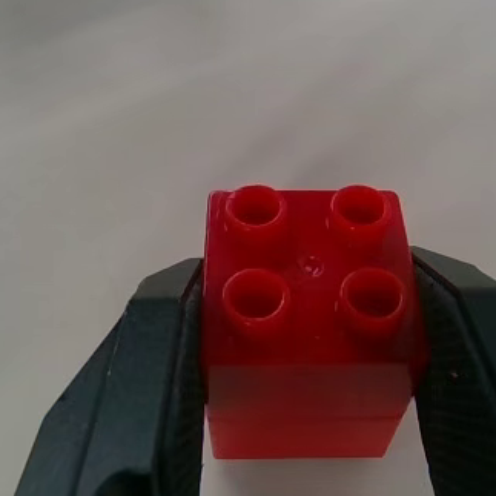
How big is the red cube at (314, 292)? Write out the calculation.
True size ≈ 4.4 cm
Endpoints: (314, 191), (314, 456)
Size in pixels = 456 - 191 = 265 px
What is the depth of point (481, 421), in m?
0.064
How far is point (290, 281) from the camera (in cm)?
8.5
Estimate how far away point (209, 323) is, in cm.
8.1
